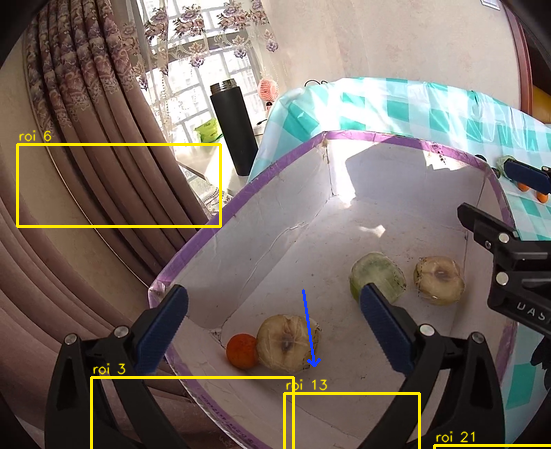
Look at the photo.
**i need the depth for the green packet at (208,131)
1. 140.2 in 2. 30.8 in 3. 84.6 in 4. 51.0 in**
2. 30.8 in

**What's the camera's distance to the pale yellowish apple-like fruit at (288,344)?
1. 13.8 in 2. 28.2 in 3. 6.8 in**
3. 6.8 in

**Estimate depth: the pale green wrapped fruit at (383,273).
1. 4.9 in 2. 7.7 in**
2. 7.7 in

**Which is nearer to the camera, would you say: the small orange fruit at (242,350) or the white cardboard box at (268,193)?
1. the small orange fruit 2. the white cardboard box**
1. the small orange fruit

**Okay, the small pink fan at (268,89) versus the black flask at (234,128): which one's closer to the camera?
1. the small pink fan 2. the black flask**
2. the black flask

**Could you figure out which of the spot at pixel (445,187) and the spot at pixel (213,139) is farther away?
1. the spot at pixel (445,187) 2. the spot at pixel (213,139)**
2. the spot at pixel (213,139)

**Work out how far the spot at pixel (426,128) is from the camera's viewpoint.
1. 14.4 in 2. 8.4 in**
1. 14.4 in

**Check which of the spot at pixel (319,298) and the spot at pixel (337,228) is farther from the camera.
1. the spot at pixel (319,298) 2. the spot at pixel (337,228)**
2. the spot at pixel (337,228)

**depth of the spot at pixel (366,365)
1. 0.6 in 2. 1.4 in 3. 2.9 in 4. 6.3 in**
4. 6.3 in

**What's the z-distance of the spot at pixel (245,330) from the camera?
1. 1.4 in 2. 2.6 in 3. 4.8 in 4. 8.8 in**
4. 8.8 in

